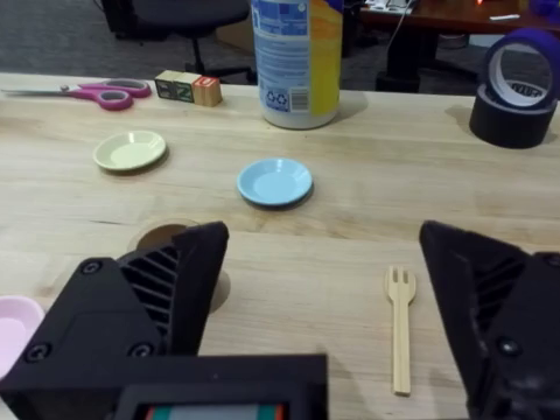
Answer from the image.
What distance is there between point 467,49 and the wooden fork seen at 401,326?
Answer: 2.90 m
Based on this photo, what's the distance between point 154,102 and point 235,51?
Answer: 2.42 m
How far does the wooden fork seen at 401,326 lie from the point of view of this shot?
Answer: 0.32 m
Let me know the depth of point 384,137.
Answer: 0.53 m
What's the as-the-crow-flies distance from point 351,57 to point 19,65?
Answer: 2.01 m
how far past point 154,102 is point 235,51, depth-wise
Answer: 2.24 m
